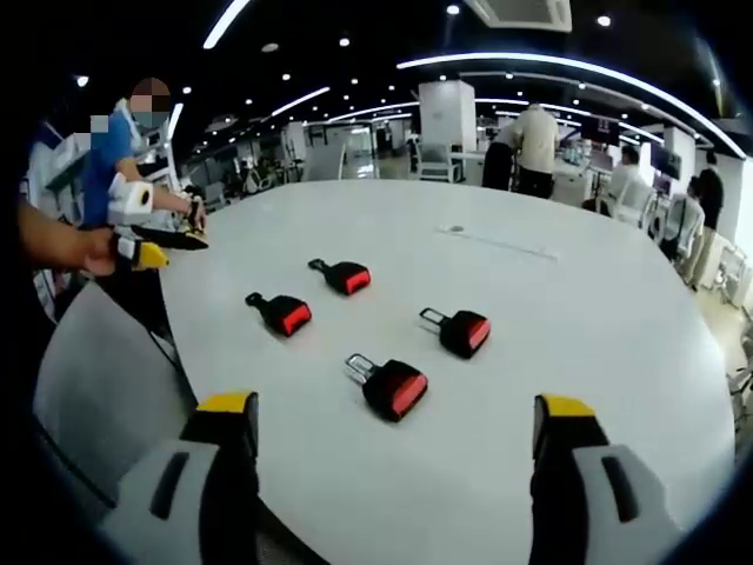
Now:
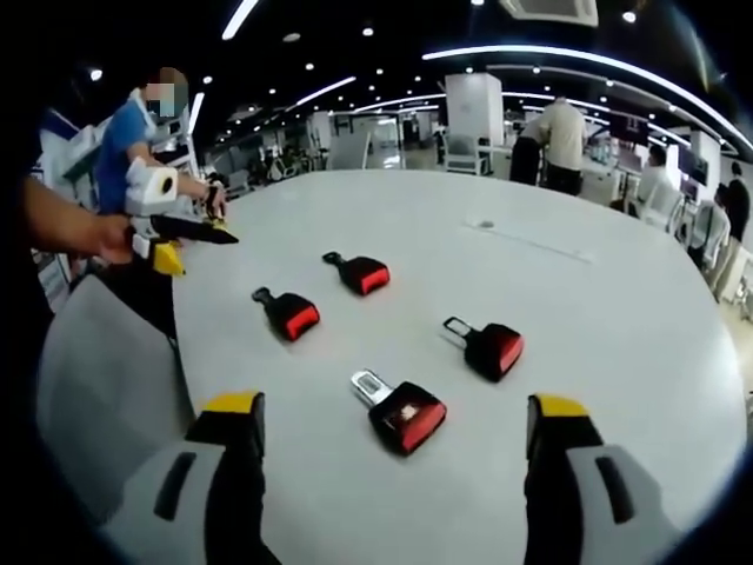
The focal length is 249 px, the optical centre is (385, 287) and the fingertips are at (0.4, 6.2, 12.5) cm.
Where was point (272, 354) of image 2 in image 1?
[269, 349]
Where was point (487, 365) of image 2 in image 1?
[459, 345]
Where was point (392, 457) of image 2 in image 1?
[384, 423]
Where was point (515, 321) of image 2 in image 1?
[483, 310]
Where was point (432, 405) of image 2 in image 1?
[415, 377]
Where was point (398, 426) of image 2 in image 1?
[387, 396]
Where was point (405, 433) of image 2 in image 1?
[394, 399]
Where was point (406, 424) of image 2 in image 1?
[395, 394]
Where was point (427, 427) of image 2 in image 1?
[413, 395]
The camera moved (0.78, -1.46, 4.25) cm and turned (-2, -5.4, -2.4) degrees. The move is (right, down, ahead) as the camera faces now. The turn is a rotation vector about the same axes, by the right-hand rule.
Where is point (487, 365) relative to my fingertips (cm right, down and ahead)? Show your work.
In image 1: (459, 345)
Lens distortion: too large to triangulate
Depth by eye: about 20.4 cm
Right of the camera: about 9.2 cm
Down from the camera: about 7.0 cm
Offset = (right, down, depth) - fingertips = (9.2, 7.0, 20.4) - (0.4, 6.2, 12.5) = (8.8, 0.8, 7.9) cm
Is that point where the fingertips would close? no
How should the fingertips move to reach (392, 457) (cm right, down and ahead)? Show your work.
In image 1: (384, 423)
Lens distortion: too large to triangulate
Depth by eye: about 16.1 cm
Right of the camera: about 0.5 cm
Down from the camera: about 13.2 cm
Offset = (right, down, depth) - fingertips = (0.5, 13.2, 16.1) - (0.4, 6.2, 12.5) = (0.1, 7.0, 3.6) cm
Is that point where the fingertips would close? no
